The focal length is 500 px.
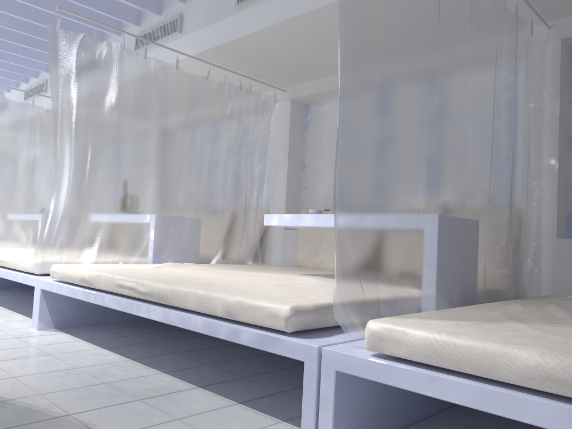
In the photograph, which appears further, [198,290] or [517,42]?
[517,42]

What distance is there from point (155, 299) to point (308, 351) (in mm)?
875

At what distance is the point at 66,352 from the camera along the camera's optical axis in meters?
2.43

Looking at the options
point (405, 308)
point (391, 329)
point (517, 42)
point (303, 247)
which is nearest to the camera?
point (391, 329)

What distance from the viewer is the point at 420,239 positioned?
188 cm

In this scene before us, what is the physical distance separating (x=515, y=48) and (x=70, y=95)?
2599mm

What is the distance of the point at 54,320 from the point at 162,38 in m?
2.41

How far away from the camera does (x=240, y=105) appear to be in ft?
13.5

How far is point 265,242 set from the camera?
4555mm

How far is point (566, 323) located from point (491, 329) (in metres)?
0.28

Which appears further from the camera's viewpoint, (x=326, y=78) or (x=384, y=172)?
(x=326, y=78)

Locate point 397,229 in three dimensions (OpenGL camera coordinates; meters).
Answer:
(0.39, -0.05, -1.71)

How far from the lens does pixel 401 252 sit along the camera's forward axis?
1.76 meters

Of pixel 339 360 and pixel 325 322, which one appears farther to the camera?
pixel 325 322

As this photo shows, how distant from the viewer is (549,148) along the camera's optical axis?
294 centimetres

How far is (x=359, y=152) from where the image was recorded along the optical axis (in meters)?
1.60

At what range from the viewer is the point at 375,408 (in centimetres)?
154

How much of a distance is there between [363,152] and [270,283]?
2.70 feet

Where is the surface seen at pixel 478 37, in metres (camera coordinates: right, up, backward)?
(0.88, 0.81, -2.26)

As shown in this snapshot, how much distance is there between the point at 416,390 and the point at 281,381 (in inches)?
39.8

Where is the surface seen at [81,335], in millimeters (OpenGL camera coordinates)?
(-1172, -695, -2835)

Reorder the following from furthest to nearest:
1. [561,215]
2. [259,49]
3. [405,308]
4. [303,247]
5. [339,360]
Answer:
[303,247] → [259,49] → [561,215] → [405,308] → [339,360]

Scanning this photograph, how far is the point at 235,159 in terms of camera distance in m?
4.07
